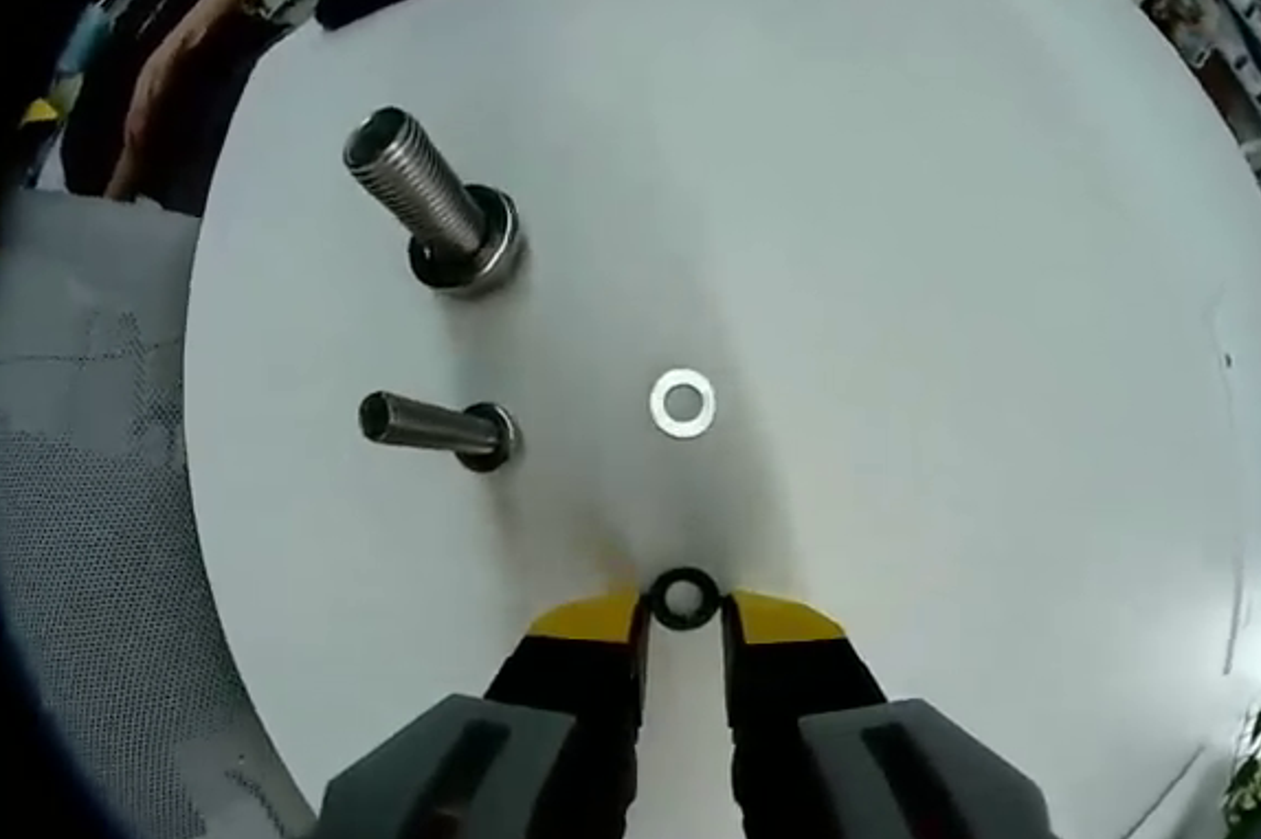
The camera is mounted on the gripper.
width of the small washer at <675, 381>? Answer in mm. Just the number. 19
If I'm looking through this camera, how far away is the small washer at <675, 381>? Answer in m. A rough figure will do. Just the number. 0.13
